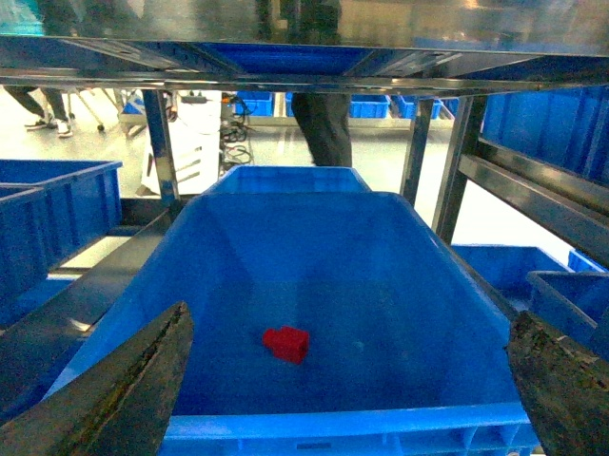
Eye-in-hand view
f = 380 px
Q: If the blue box located at (81, 213) were pushed a little toward the left edge of the frame, would it get farther from the centre?
A: Yes
Q: Which direction, right or left, would you tug the blue box located at (81, 213) to get it farther from the middle of the image?
A: Left
